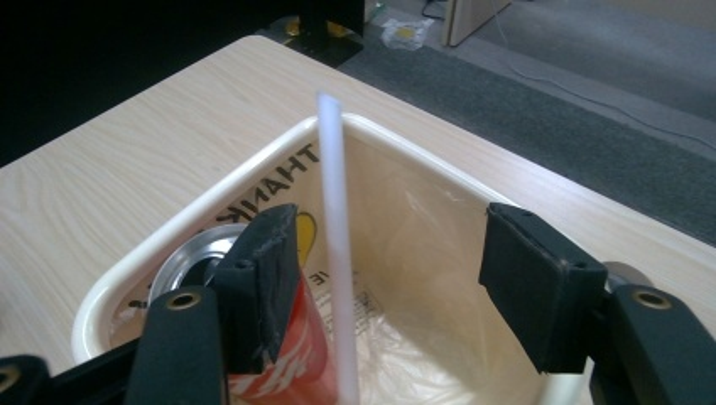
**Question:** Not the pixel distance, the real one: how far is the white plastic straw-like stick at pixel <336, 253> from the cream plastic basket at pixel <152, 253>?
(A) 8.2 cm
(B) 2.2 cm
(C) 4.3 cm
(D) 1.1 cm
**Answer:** A

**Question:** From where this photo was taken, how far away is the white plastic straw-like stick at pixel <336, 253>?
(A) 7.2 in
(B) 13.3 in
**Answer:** A

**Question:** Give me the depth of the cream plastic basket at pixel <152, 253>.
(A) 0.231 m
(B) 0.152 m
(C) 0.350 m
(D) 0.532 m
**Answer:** B

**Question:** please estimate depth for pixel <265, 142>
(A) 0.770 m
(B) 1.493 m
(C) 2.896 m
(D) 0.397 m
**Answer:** D

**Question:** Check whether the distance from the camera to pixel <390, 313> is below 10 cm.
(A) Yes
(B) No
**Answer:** B

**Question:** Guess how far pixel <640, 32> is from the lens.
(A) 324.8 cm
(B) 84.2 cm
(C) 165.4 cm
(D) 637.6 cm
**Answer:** C

